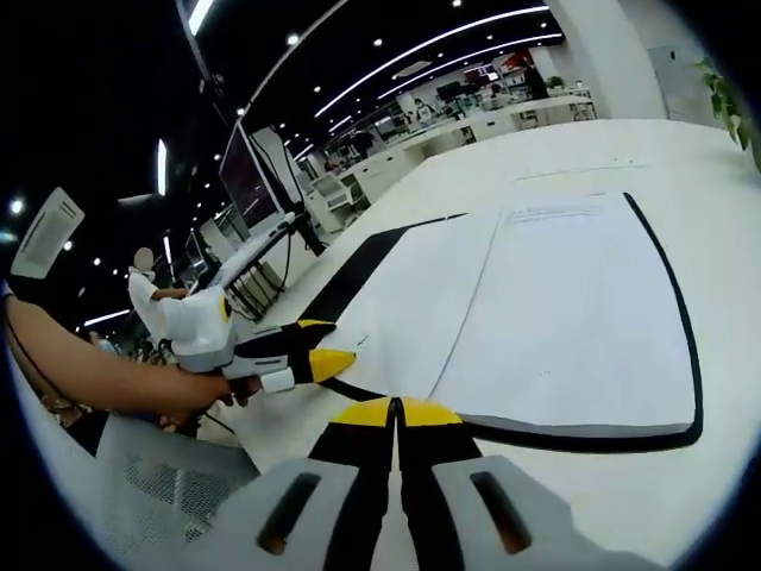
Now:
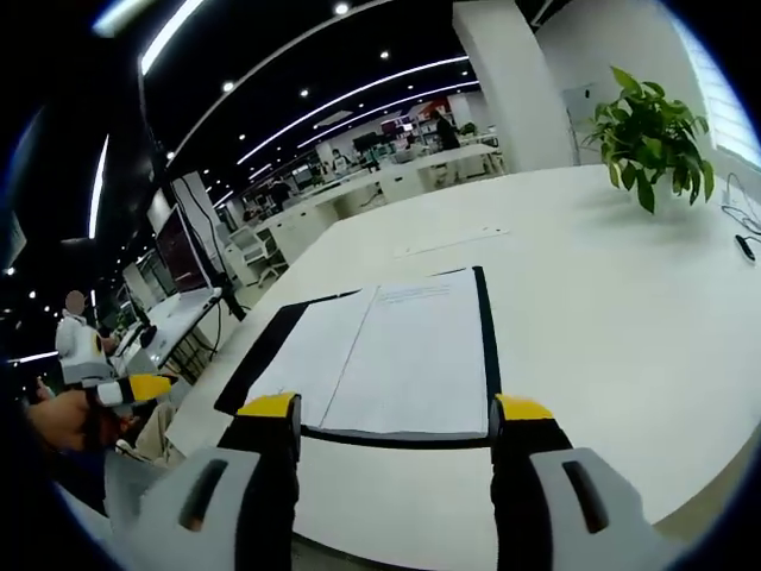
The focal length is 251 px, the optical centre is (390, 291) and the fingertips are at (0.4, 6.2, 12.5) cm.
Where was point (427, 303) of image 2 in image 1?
[578, 224]
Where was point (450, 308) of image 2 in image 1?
[608, 232]
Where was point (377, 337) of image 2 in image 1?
[517, 261]
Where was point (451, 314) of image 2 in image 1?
[616, 240]
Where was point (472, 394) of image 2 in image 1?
[674, 364]
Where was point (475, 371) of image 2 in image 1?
[671, 329]
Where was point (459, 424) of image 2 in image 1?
[664, 414]
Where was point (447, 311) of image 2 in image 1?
[605, 235]
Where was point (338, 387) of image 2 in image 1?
[461, 333]
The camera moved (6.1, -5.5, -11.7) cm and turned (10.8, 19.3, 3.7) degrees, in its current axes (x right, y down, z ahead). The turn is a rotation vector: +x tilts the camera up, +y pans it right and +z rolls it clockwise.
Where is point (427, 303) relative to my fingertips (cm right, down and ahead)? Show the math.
Match in image 1: (578, 224)
Lens distortion: too large to triangulate
Estimated depth ≈ 38.6 cm
Right of the camera = (x - centre x) · depth / focal length = (427 - 390) · 38.6 / 251 = 5.7 cm
Down from the camera = (y - centre y) · depth / focal length = (303 - 291) · 38.6 / 251 = 1.8 cm
From the fingertips = (right, down, depth) - fingertips = (5.7, 1.8, 38.6) - (0.4, 6.2, 12.5) = (5.3, -4.4, 26.1) cm
Between the fingers? no
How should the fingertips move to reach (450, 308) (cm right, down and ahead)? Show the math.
Match in image 1: (608, 232)
Lens distortion: too large to triangulate
Estimated depth ≈ 35.7 cm
Right of the camera ≈ 8.7 cm
Down from the camera ≈ 2.5 cm
From the fingertips = (right, down, depth) - fingertips = (8.7, 2.5, 35.7) - (0.4, 6.2, 12.5) = (8.3, -3.7, 23.2) cm
Between the fingers? no
